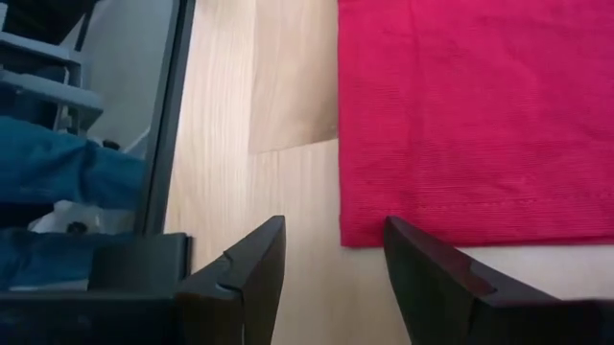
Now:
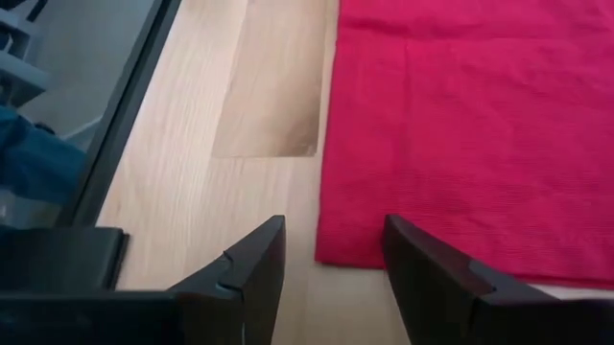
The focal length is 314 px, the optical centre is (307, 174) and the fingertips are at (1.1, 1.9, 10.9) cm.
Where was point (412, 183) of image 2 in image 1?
[429, 156]
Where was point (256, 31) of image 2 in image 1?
[268, 21]
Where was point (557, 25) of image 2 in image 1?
out of view
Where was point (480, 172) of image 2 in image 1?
[503, 132]
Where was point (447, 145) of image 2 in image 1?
[465, 108]
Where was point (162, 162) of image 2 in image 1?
[207, 166]
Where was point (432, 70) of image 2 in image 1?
[441, 29]
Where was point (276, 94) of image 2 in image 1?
[299, 81]
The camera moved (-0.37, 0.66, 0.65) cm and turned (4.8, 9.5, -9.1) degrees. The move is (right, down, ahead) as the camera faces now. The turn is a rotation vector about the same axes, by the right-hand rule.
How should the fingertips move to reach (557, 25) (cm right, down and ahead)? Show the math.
Same point in image 1: out of view, so can't triangulate
Estimated depth ≈ 13.8 cm
Right of the camera ≈ 11.2 cm
Down from the camera ≈ -6.6 cm
Offset = (right, down, depth) - fingertips = (11.2, -6.6, 13.8) - (1.1, 1.9, 10.9) = (10.1, -8.5, 2.9) cm
Would the fingertips close on that exact spot? no
